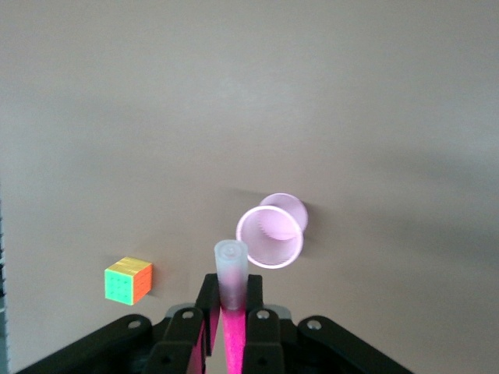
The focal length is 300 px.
1. Measure the width of the colour cube from the image. I need it in m. Format: JSON
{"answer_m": 0.085}
2. Guess how far the colour cube is from the lens. I need it in m. Format: JSON
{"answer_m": 0.535}
3. what depth is the pink cup at
I need it in m. Format: JSON
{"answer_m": 0.501}
4. What distance is the pink marker from the camera at, in m? Format: JSON
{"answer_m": 0.143}
